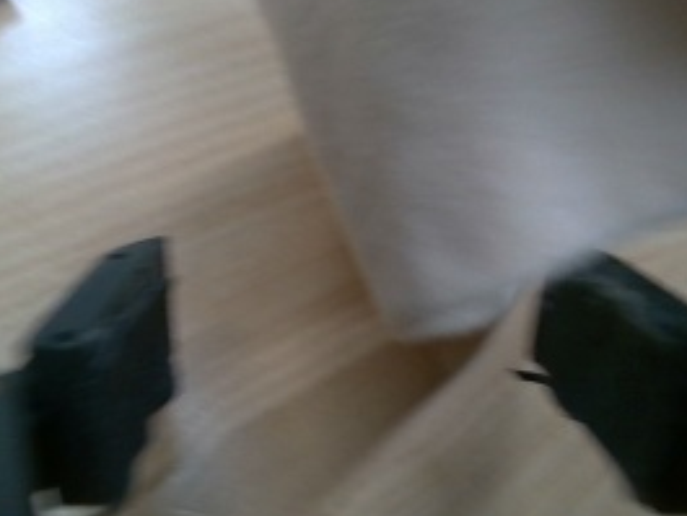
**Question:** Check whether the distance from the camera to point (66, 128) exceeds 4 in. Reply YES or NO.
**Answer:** YES

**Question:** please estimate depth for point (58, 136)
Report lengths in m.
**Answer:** about 0.135 m

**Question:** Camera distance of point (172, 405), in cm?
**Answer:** about 10.6 cm

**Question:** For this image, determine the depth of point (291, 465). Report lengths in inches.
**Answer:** about 4.2 in

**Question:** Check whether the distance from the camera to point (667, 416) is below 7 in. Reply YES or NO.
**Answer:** YES

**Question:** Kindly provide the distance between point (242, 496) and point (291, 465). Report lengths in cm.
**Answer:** about 1.1 cm

